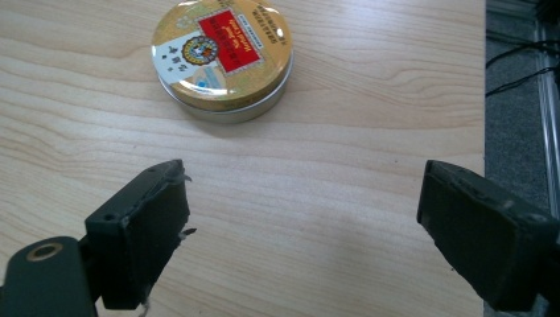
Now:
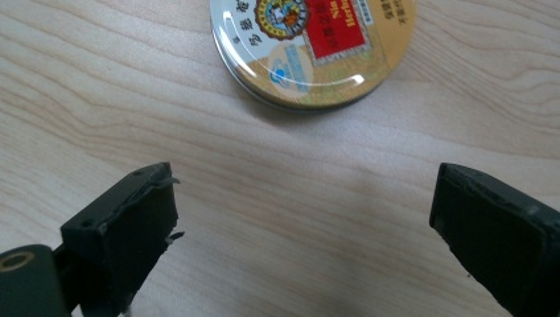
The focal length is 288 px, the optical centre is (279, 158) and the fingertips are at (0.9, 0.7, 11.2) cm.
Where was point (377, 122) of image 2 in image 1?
[295, 121]
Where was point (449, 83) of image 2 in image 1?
[344, 88]
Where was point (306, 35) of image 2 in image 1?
[218, 60]
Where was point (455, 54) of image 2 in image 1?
[343, 69]
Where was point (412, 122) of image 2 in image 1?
[323, 117]
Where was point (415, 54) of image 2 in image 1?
[313, 73]
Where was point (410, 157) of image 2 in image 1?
[329, 143]
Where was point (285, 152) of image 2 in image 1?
[226, 153]
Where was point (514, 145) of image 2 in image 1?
[408, 122]
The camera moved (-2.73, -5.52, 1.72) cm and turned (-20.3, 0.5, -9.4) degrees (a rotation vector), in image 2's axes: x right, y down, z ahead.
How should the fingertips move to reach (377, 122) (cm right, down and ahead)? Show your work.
Match in image 1: (295, 121)
Lens distortion: small
Corrected for the turn = (295, 121) rotated by (20.3, -0.5, 9.4) degrees = (310, 11)
Disparity in y = 11 - 122 = -111 px
Pixels from centre = 11 - 158 = -147 px
Depth = (focal length × move down - pixels from centre × move ahead) / disparity = (288 × (-5.52) - (-147) × 1.72) / (-111) = (-1589.76 - (-252.84)) / (-111) = -1336.92 / (-111) = 12.0 cm
Right of the camera = (x - centre x) × depth / focal length = (377 - 279) × 12.0 / 288 = 4.1 cm
Down from the camera = (y - centre y) × depth / focal length = (122 - 158) × 12.0 / 288 = -1.5 cm
Offset = (right, down, depth) - fingertips = (4.1, -1.5, 12.0) - (0.9, 0.7, 11.2) = (3.2, -2.2, 0.8) cm
If I closed now, would that point be between the fingertips? no
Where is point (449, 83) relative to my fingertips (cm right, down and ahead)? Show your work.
Match in image 1: (344, 88)
Lens distortion: small
Corrected for the turn = (344, 88) rotated by (20.3, -0.5, 9.4) degrees = (373, -21)
Disparity in y = -21 - 83 = -104 px
Pixels from centre = -21 - 158 = -179 px
Depth = (focal length × move down - pixels from centre × move ahead) / disparity = (288 × (-5.52) - (-179) × 1.72) / (-104) = (-1589.76 - (-307.88)) / (-104) = -1281.88 / (-104) = 12.3 cm
Right of the camera = (x - centre x) × depth / focal length = (449 - 279) × 12.3 / 288 = 7.3 cm
Down from the camera = (y - centre y) × depth / focal length = (83 - 158) × 12.3 / 288 = -3.2 cm
Offset = (right, down, depth) - fingertips = (7.3, -3.2, 12.3) - (0.9, 0.7, 11.2) = (6.4, -3.9, 1.1) cm
If I closed now, would that point be between the fingertips? no
